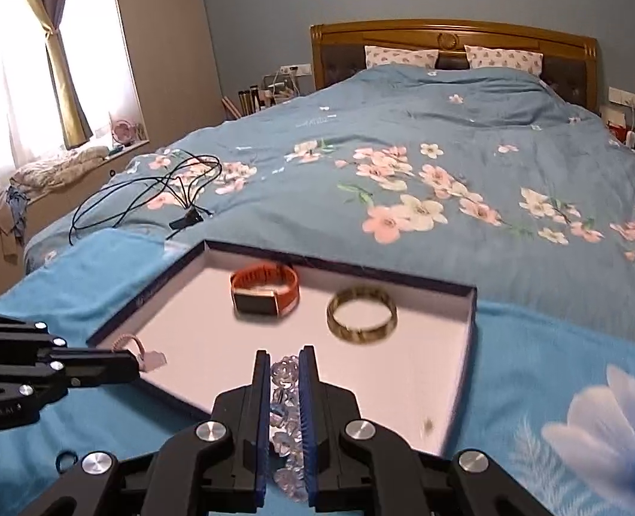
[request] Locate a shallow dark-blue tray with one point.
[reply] (468, 335)
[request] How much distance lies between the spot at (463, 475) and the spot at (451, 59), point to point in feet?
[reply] 7.1 feet
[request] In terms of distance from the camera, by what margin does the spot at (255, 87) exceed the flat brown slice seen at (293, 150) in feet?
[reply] not visible
